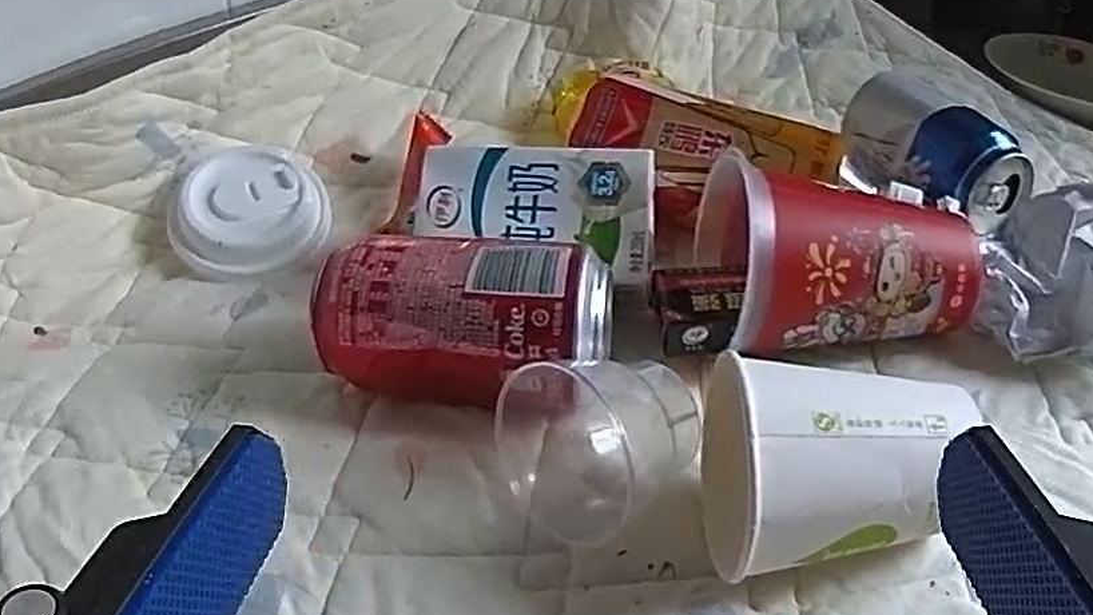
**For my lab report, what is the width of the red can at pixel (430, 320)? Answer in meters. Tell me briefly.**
Close to 0.064 meters.

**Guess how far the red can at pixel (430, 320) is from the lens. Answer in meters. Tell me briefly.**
Depth: 0.295 meters.

